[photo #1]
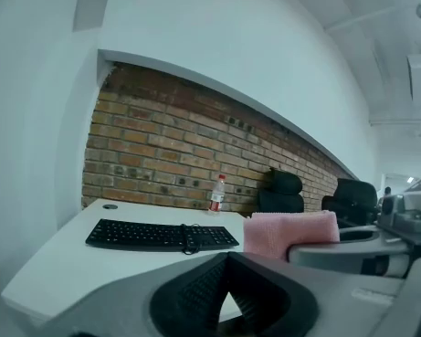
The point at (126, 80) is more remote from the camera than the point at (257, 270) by twenty-two inches.
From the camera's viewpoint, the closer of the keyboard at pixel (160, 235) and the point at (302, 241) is the point at (302, 241).
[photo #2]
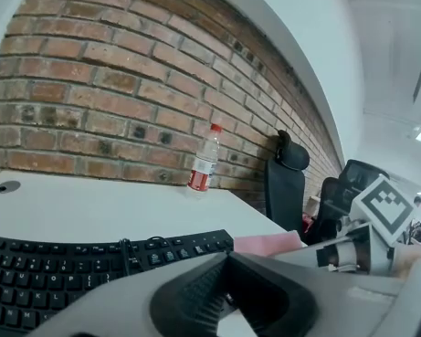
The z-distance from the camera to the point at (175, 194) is sixteen inches.
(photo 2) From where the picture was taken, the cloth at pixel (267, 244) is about six inches away.
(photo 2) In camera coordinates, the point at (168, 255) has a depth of six inches.
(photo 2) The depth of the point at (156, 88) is fourteen inches.
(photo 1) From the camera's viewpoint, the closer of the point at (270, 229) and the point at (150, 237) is the point at (270, 229).
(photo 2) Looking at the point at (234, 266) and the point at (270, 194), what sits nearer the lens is the point at (234, 266).
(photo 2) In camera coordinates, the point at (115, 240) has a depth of seven inches.
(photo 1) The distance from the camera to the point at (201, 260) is three inches.
